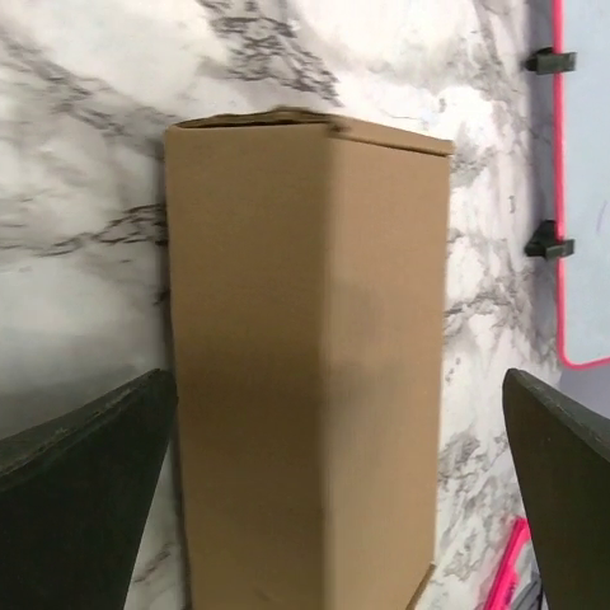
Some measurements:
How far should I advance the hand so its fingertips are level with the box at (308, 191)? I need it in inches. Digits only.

0.9

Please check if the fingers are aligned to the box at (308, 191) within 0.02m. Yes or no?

No.

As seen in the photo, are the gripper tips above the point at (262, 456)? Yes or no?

Yes.

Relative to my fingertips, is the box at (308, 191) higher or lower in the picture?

Higher.

